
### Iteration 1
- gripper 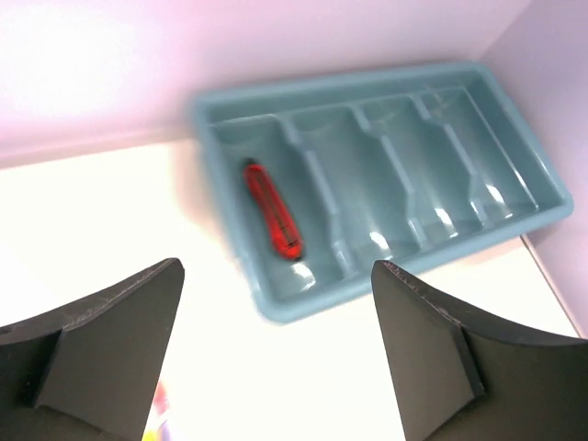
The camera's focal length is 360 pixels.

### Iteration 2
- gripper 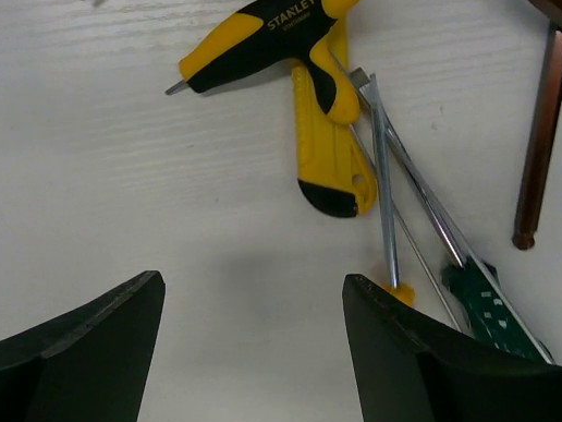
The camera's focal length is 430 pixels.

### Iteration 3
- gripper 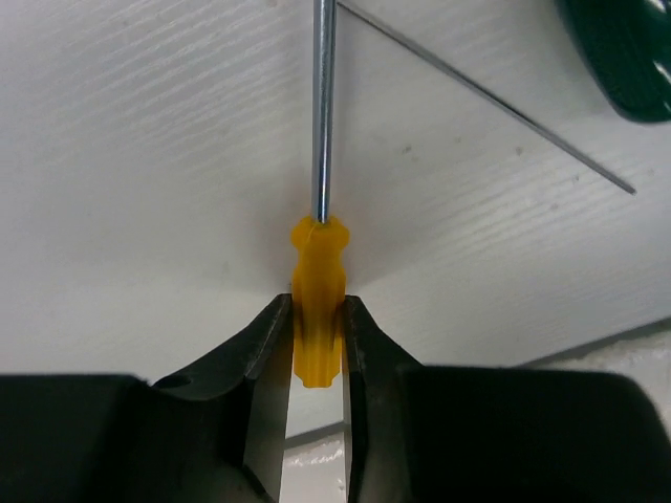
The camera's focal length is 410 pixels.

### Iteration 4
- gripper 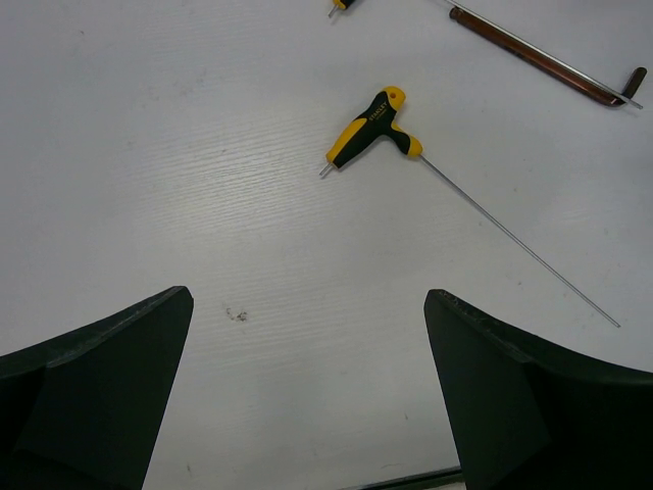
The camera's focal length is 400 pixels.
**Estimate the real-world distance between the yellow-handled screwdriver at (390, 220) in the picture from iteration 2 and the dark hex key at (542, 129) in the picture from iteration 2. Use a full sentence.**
A string stretched from the yellow-handled screwdriver at (390, 220) in the picture from iteration 2 to the dark hex key at (542, 129) in the picture from iteration 2 would measure 7 centimeters.

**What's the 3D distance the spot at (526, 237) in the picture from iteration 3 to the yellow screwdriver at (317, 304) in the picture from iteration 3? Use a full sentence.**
Between the spot at (526, 237) in the picture from iteration 3 and the yellow screwdriver at (317, 304) in the picture from iteration 3, the distance is 8 centimeters.

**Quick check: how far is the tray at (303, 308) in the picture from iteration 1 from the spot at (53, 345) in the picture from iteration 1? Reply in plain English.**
Straight-line distance, the tray at (303, 308) in the picture from iteration 1 to the spot at (53, 345) in the picture from iteration 1: 32 centimeters.

